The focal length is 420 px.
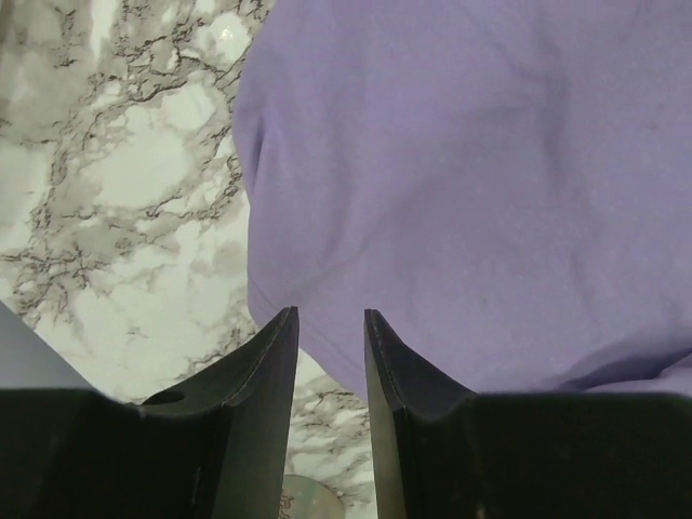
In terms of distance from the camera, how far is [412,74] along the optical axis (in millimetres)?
200

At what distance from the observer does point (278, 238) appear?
0.836 feet

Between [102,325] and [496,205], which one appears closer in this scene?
[496,205]

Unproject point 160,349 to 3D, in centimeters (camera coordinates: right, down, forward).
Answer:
(-14.3, 6.5, 32.0)

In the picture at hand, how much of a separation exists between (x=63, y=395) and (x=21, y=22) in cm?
29.4

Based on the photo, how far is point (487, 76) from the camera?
19.4 cm

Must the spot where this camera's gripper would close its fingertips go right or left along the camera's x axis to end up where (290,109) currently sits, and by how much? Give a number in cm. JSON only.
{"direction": "left", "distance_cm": 2.4}

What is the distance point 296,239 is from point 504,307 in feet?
0.415

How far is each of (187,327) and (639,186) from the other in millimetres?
286

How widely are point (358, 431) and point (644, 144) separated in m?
0.249

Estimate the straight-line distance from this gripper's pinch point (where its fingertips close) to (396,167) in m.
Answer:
0.105

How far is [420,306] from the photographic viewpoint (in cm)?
25.3

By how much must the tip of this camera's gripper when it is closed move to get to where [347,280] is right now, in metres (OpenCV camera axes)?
(0.006, -0.009, 0.107)

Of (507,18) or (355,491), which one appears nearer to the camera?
(507,18)

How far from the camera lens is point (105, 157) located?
0.259 meters

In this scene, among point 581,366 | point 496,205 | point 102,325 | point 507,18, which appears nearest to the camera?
point 507,18

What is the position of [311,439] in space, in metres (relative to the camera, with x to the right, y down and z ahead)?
(-0.028, 0.134, 0.324)

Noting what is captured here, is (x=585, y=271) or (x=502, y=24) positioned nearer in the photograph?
(x=502, y=24)

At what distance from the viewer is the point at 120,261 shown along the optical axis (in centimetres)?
29.2

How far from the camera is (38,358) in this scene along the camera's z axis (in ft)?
1.164

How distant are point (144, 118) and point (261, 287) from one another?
120 mm

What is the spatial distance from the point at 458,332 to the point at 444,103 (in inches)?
5.13

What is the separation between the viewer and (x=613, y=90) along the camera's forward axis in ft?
0.605

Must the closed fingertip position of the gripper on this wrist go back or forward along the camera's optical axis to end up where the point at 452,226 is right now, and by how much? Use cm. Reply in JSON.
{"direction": "forward", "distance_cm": 7.8}

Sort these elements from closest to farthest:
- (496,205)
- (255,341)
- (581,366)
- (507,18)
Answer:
(255,341)
(507,18)
(496,205)
(581,366)

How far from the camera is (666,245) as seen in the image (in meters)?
0.207

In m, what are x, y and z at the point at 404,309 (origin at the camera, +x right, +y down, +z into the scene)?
(0.034, 0.027, 0.256)
